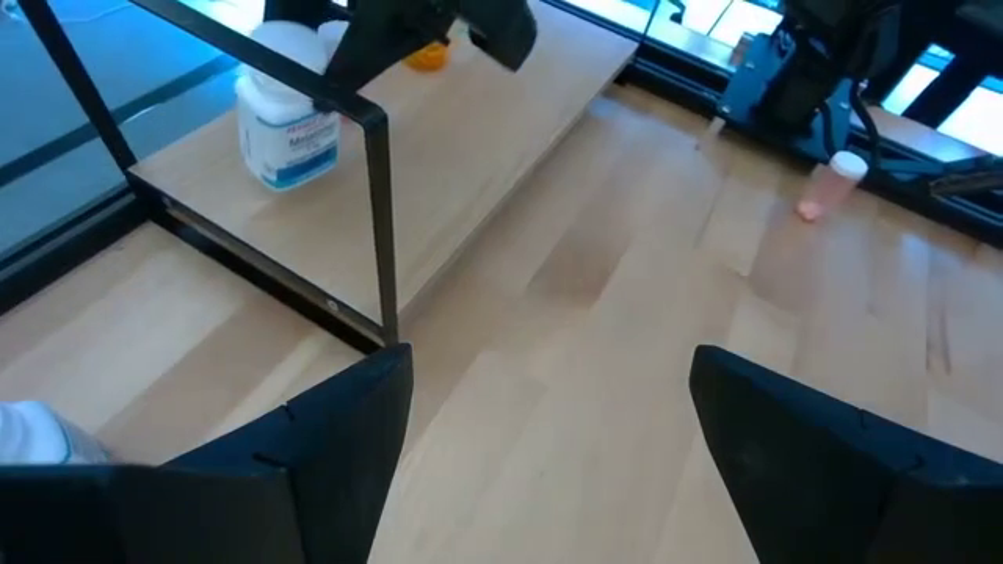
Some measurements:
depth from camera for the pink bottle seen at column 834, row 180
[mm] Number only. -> 421
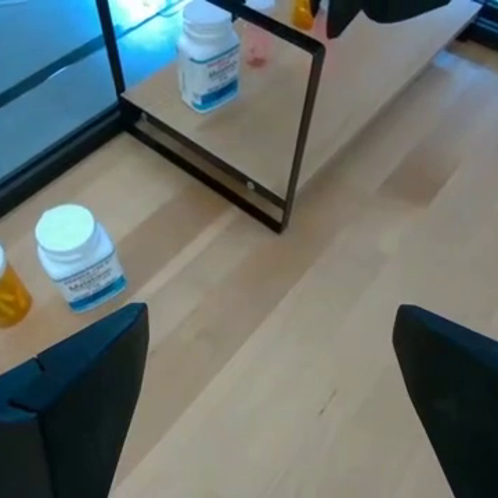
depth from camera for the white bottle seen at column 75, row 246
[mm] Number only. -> 291
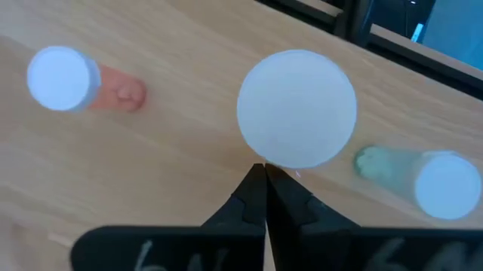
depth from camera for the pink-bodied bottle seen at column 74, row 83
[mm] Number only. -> 99
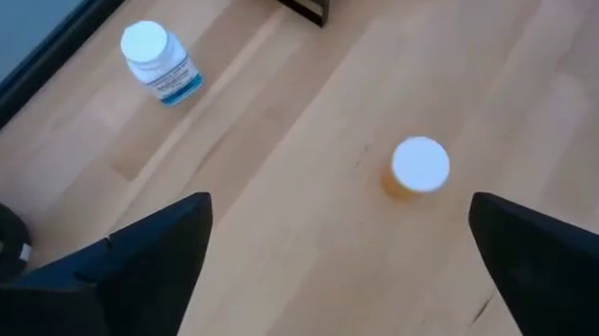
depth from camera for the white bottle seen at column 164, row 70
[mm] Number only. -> 321
